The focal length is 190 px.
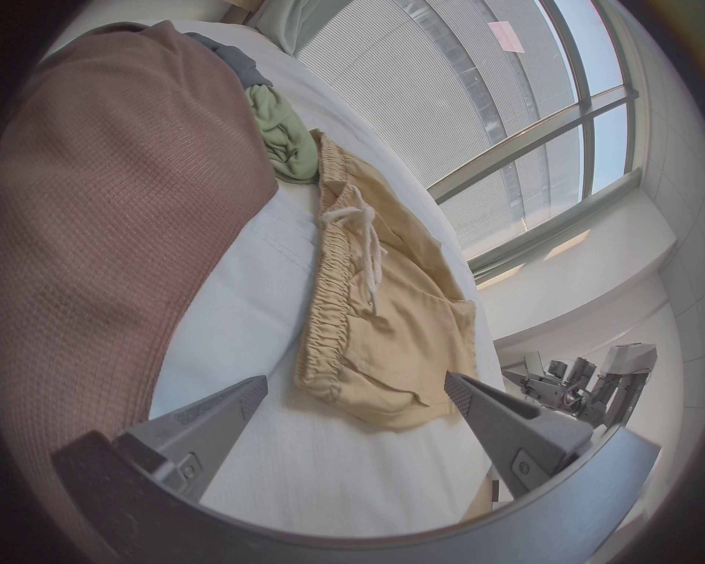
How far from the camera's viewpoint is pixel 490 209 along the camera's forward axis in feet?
4.602

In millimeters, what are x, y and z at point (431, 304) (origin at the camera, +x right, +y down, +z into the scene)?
(117, 32, 269)

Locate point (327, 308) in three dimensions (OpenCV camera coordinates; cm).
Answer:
(-1.6, 1.7, 12.7)

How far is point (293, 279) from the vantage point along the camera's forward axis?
129mm

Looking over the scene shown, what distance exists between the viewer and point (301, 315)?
4.89 inches

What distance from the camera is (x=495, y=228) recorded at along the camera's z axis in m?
1.587

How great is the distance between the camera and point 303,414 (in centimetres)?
10.0

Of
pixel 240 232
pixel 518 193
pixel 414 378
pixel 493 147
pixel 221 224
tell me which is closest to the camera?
pixel 221 224

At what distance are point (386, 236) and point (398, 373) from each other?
0.156m

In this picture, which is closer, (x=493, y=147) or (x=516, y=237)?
(x=493, y=147)

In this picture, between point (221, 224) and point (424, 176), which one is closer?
point (221, 224)

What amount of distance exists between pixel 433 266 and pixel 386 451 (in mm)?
254

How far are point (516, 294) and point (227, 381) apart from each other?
7.580 feet

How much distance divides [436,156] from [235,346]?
1.537 meters

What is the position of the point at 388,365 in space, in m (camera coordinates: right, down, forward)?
(0.032, 0.072, 0.157)

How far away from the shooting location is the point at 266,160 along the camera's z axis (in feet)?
0.444

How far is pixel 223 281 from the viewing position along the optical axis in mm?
87

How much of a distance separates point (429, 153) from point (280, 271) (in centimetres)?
144.6

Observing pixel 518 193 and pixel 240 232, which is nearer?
pixel 240 232

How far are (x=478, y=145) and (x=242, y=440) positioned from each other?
1.711 meters

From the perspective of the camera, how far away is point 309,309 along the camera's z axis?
13.1 cm

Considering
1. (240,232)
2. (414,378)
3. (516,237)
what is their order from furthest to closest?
(516,237)
(414,378)
(240,232)

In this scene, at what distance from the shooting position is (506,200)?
129.7cm
